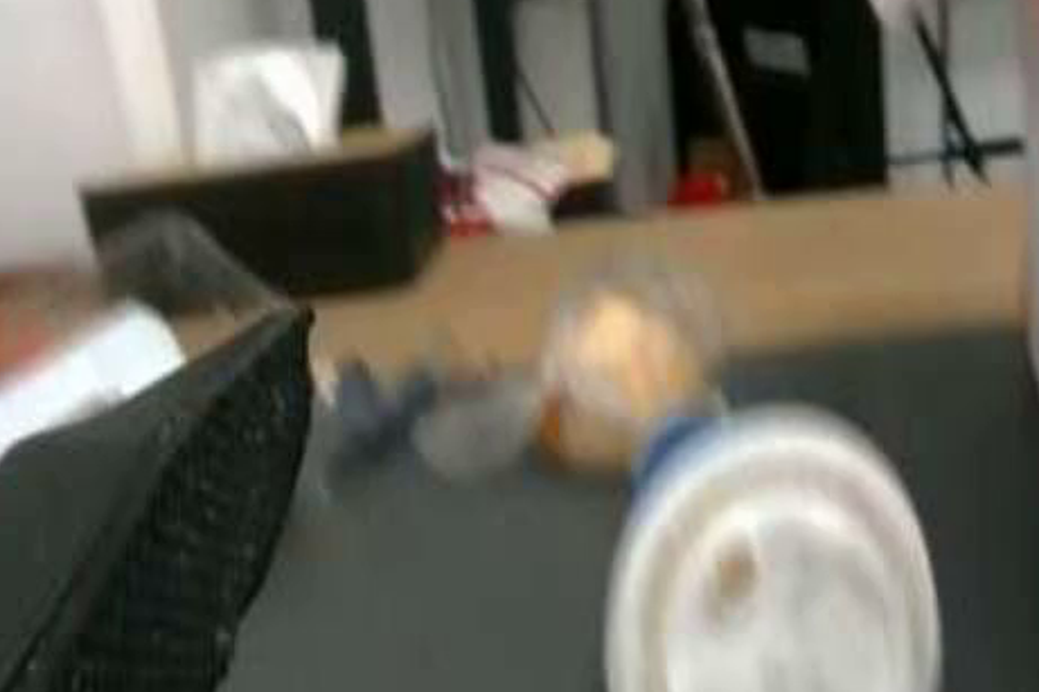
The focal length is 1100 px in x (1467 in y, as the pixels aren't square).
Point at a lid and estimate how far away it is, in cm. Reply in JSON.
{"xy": [769, 602], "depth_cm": 28.5}
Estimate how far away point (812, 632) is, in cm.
28.7
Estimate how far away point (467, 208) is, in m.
1.23
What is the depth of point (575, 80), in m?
1.92
